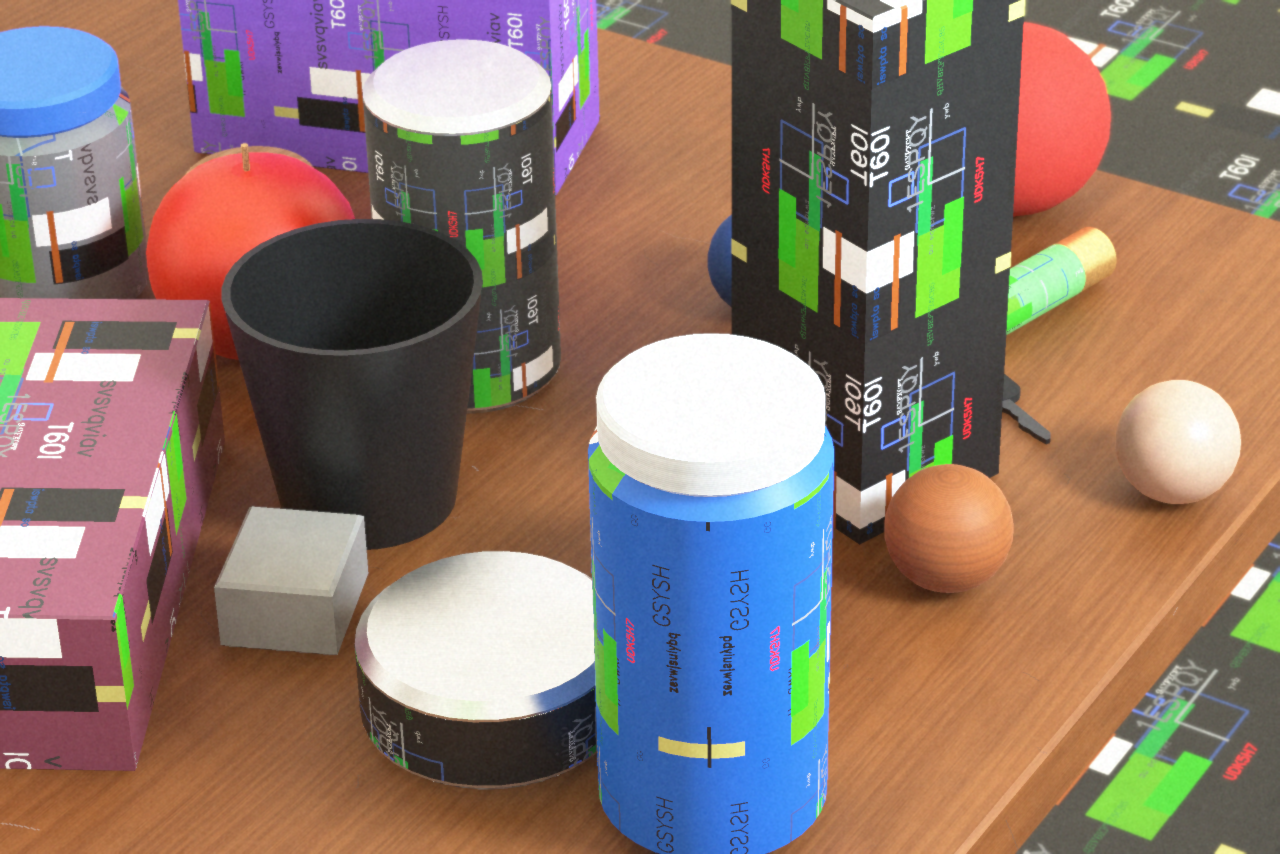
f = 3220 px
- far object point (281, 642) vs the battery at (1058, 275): The battery at (1058, 275).
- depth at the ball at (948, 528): 104.7 centimetres.
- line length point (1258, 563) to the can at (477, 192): 154.7 centimetres.
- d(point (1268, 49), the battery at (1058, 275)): 214.6 centimetres.
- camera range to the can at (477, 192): 111.3 centimetres.
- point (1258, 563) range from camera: 254.8 centimetres.
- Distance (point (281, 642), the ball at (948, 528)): 22.1 centimetres.
